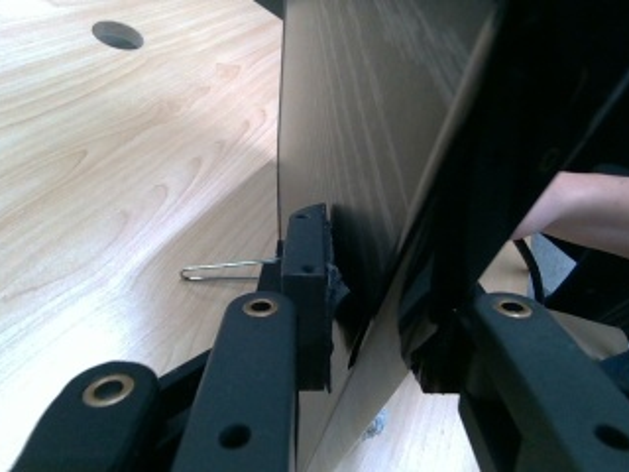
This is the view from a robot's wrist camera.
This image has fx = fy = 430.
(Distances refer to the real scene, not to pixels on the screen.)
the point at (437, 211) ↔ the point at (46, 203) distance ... 12.2 in
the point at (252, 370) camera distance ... 2.4 in
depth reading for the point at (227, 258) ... 13.0 in
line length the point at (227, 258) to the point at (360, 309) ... 10.0 in
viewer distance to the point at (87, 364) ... 9.6 in
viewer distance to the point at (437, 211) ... 2.4 in
